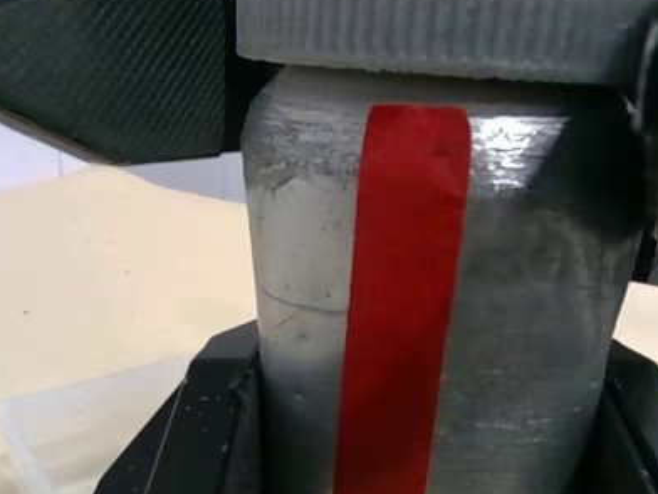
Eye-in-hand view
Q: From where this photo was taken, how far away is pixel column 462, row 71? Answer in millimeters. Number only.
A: 60
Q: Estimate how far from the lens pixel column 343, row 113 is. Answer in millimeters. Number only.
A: 64
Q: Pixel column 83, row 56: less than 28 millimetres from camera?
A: Nope.
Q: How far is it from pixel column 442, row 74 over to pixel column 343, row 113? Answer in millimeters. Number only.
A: 10
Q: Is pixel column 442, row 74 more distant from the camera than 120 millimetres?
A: Nope.
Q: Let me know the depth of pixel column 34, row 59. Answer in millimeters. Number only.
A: 66
